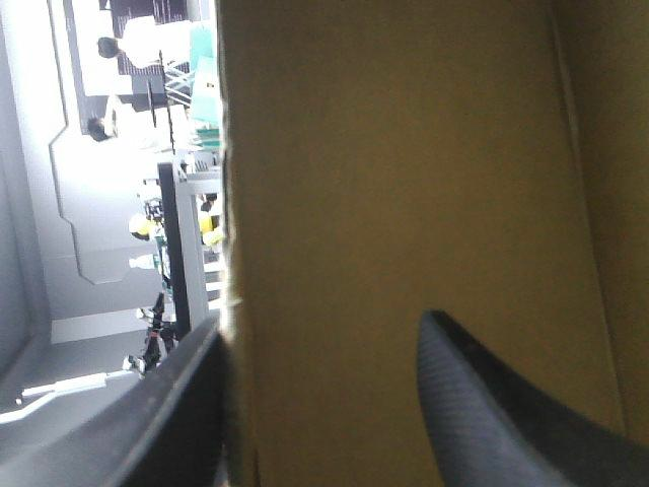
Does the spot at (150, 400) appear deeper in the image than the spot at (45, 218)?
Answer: Nope.
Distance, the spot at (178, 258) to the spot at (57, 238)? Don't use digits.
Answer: Four hundred eight centimetres.
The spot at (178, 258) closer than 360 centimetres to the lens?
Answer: Yep.
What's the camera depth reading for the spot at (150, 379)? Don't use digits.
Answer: Nine centimetres.
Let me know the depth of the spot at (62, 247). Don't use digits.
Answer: Five hundred twenty-nine centimetres.
